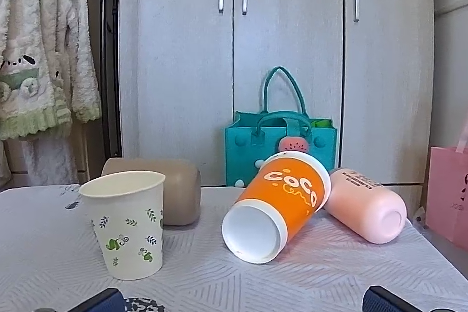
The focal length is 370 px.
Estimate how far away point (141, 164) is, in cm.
39.5
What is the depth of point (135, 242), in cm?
28.3
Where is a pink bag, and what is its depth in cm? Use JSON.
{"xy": [466, 198], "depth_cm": 84.2}
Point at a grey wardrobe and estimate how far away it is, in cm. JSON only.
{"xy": [277, 10], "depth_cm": 98.4}
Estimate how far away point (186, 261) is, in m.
0.330
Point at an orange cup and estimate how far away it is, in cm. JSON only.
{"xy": [277, 208], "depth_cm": 32.3}
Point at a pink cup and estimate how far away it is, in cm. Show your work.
Pixel: (370, 204)
Opposite edges: (351, 230), (376, 183)
Size in pixels = √((376 − 351)² + (230 − 183)²) = 53 px
Real size ≈ 5.6 cm
Depth = focal length × real size / size in pixels = 370 × 5.6 / 53 = 39.1 cm
